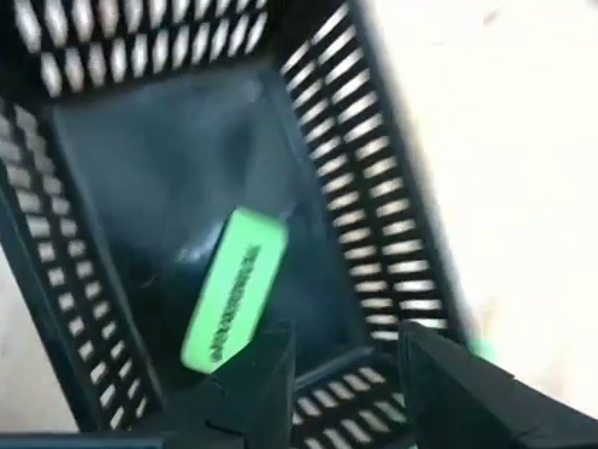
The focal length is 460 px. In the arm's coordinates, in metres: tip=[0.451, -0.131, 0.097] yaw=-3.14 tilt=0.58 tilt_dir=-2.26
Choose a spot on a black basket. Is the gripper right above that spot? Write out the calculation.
Black basket: pixel (152, 114)
Going straight down, the gripper lands at: (257, 324)
Offset right in the picture ≈ -0.042 m
Offset up in the picture ≈ 0.076 m
Picture right, in the arm's axes = (cos(yaw), sin(yaw)) = (cos(-3.14), sin(-3.14)) = (-1.000, -0.002)
Picture up, in the arm's axes = (-sin(yaw), cos(yaw)) = (0.002, -1.000)
Move = offset right × picture right + offset up × picture up = -0.042 × (-1.000, -0.002) + 0.076 × (0.002, -1.000) = (0.042, -0.076) m
Goal = tip + move = (0.451, -0.131) + (0.042, -0.076) = (0.493, -0.207) m
Length of the move = √(0.042² + (-0.076)²) = 0.087 m
Lined up (within 0.02 m)? 0.087 ≥ 0.02, so no
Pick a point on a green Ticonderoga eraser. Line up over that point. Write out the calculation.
Green Ticonderoga eraser: pixel (231, 305)
Going straight down, the gripper lands at: (257, 324)
Offset right in the picture ≈ -0.013 m
Offset up in the picture ≈ 0.007 m
Picture right, in the arm's axes = (cos(yaw), sin(yaw)) = (cos(-3.14), sin(-3.14)) = (-1.000, -0.002)
Picture up, in the arm's axes = (-sin(yaw), cos(yaw)) = (0.002, -1.000)
Move = offset right × picture right + offset up × picture up = -0.013 × (-1.000, -0.002) + 0.007 × (0.002, -1.000) = (0.013, -0.007) m
Goal = tip + move = (0.451, -0.131) + (0.013, -0.007) = (0.464, -0.138) m
Length of the move = √(0.013² + (-0.007)²) = 0.015 m
Lined up to begin with (within 0.02 m)? 0.015 < 0.02, so yes
